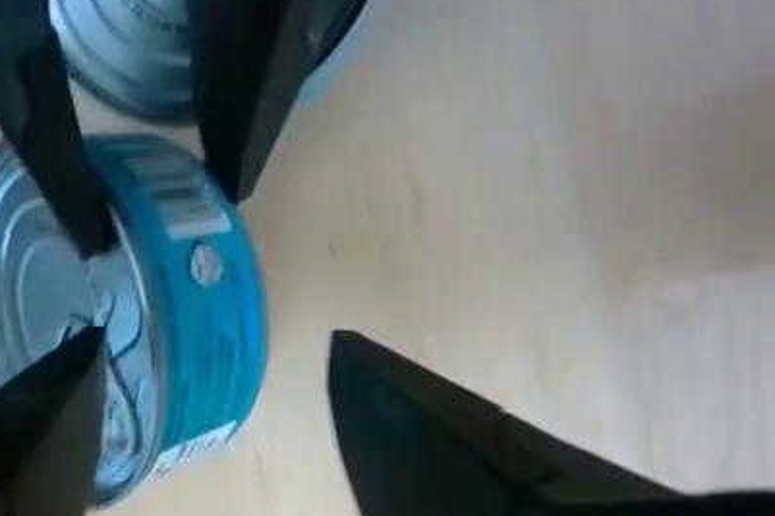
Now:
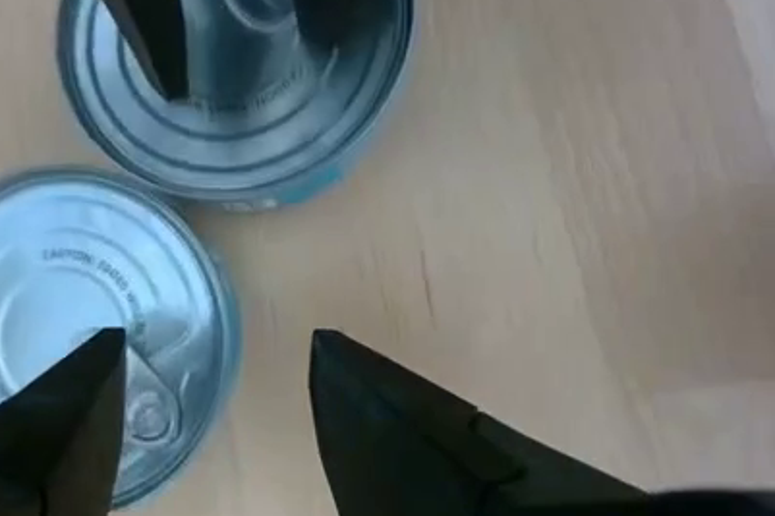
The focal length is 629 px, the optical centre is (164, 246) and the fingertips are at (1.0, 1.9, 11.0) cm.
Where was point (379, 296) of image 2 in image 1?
[368, 213]
